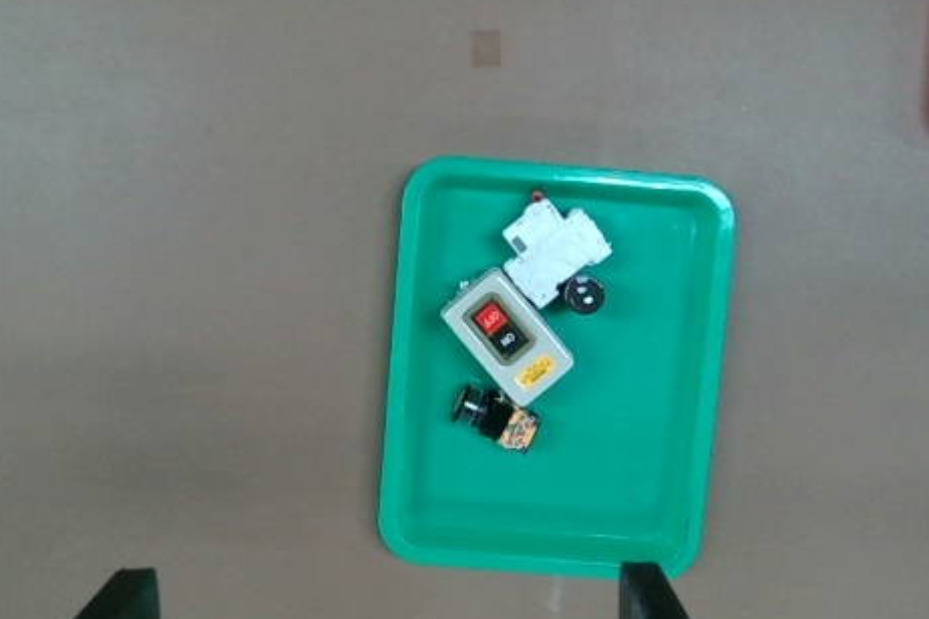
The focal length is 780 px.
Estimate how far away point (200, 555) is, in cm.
66.2
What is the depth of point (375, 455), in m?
0.654
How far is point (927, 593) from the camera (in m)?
0.666
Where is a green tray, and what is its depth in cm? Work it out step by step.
Position in the image: (608, 487)
Edge pixels: (538, 571), (572, 168)
Apparent size = √((572 − 538)² + (571 − 168)²) = 404 px
Physical size ≈ 32.6 cm
Distance from the camera = focal length × physical size ÷ apparent size = 780 × 32.6 ÷ 404 = 62.9 cm
